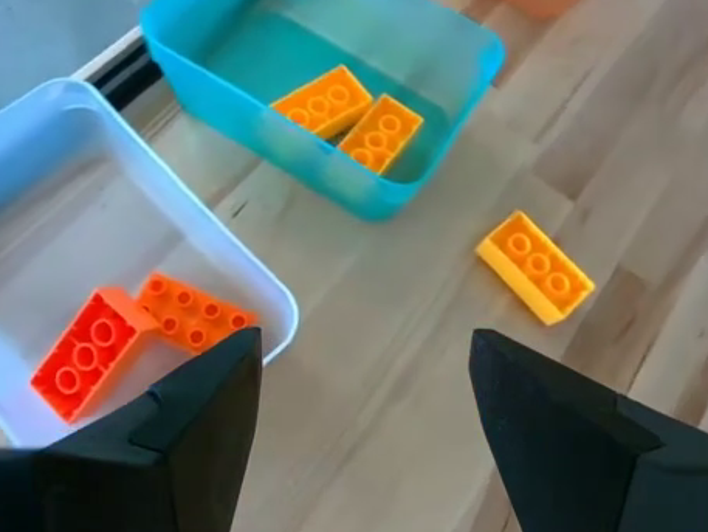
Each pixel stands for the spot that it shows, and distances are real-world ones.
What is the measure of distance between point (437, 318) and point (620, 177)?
6.91 inches

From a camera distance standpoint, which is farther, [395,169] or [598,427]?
[395,169]

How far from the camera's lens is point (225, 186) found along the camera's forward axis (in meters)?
0.317

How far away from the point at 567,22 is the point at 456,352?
0.290 meters

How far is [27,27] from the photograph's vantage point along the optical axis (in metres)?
1.301

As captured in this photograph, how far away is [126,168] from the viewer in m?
0.307

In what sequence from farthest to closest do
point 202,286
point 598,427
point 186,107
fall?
point 186,107 → point 202,286 → point 598,427

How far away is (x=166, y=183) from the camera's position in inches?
10.30

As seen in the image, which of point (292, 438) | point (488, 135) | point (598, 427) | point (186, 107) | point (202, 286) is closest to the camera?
point (598, 427)

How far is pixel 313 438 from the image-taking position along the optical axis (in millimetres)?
274

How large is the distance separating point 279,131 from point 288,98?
0.051 m

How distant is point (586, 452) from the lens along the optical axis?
0.227ft

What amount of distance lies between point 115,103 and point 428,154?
0.690 ft

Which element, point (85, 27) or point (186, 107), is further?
point (85, 27)

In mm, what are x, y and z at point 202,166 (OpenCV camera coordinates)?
(-98, -64, 319)

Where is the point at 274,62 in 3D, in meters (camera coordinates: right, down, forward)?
(-0.057, -0.144, 0.354)

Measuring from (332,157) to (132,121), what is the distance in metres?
0.150

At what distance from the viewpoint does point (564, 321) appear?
1.046 feet

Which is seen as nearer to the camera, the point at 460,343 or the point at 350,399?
the point at 350,399

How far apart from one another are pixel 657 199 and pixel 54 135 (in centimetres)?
39.4

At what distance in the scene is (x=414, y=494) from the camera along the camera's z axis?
0.271 meters

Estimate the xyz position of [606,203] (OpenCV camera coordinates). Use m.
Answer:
(0.173, -0.043, 0.354)

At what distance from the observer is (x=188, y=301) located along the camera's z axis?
0.264 metres
